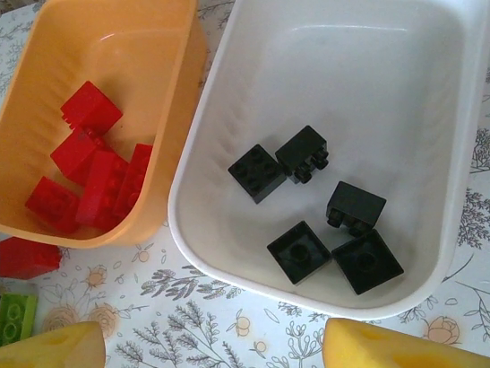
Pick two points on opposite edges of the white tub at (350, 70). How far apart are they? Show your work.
Physical size ~ 16.3 cm
Edges: (197, 112), (469, 164)
Size in the image = sqrt((469 - 197)**2 + (164 - 112)**2) = 277 px
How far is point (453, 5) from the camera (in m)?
0.236
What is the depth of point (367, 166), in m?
0.260
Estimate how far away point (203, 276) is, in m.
0.277
